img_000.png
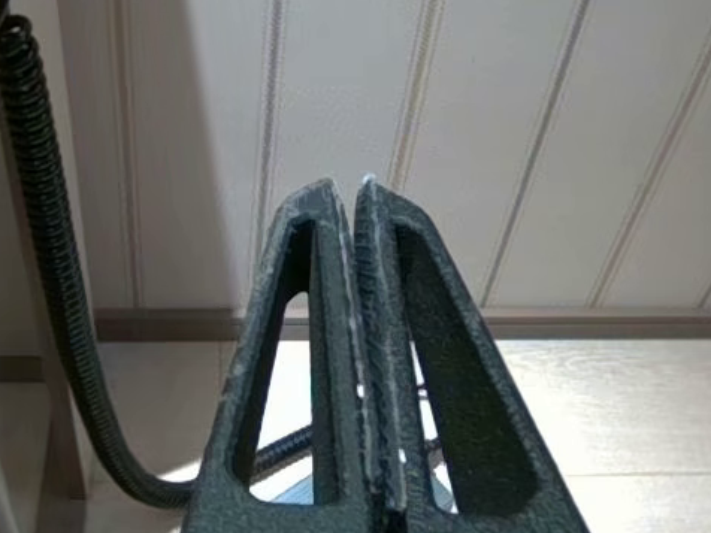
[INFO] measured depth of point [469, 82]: 849 mm
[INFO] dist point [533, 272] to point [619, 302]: 127 mm
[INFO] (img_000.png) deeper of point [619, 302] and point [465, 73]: point [619, 302]
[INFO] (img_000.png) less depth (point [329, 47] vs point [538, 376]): point [329, 47]
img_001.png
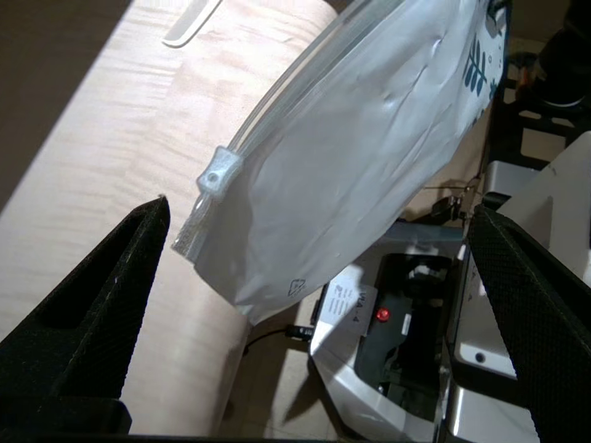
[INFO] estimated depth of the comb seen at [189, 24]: 405 mm
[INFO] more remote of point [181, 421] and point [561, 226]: point [561, 226]
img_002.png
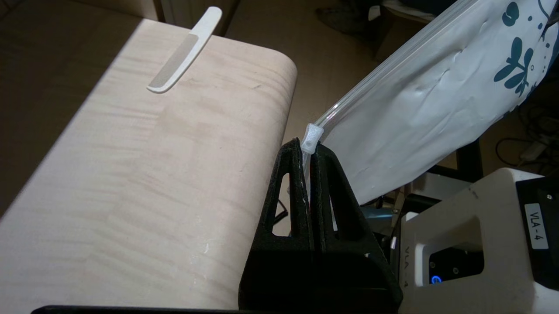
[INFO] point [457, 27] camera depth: 139 mm
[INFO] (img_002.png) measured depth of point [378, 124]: 146 mm
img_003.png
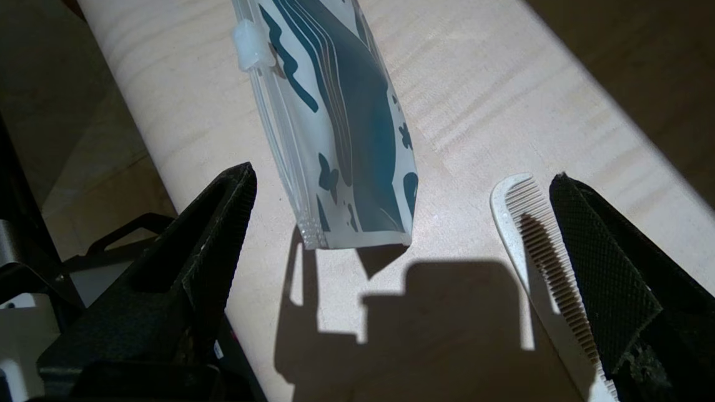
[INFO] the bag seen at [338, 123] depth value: 128 mm
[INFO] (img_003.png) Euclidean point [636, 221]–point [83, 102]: 1460 mm
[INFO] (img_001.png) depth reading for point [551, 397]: 85 mm
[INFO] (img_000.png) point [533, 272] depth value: 1072 mm
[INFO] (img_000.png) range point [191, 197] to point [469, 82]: 283 mm
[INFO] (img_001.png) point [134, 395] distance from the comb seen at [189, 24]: 349 mm
